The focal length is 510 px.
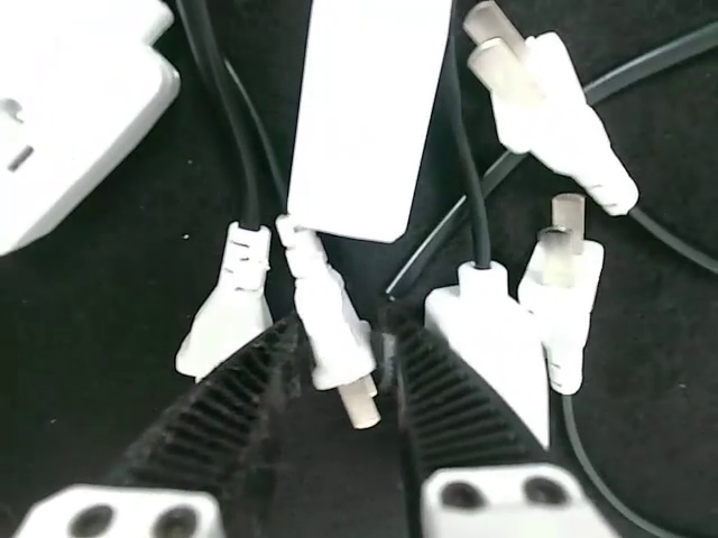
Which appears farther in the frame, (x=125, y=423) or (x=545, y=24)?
(x=125, y=423)

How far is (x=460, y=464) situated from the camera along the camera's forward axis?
3.33 inches

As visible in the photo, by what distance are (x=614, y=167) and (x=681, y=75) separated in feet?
0.083

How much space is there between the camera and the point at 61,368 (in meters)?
0.138

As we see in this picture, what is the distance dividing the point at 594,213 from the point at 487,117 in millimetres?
35

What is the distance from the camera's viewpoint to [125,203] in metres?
0.118

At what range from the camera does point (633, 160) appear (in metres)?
0.115

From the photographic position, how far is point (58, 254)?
124 mm

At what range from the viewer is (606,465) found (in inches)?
6.00

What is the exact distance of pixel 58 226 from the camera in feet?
0.397

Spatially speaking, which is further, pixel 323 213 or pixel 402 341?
pixel 402 341

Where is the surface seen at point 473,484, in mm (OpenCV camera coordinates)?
(19, 34, 78)

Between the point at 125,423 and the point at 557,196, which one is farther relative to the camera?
the point at 125,423

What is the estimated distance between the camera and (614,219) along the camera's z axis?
121 millimetres

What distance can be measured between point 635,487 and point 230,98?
0.526 ft

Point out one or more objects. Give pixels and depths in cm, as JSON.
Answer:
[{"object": "white outlet block", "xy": [359, 111], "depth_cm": 8.6}, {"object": "white two-prong plug", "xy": [328, 321], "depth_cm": 11.3}]

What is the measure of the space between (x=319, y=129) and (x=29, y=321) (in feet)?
0.317

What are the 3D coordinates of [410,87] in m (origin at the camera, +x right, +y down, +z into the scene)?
(0.010, -0.029, 0.085)
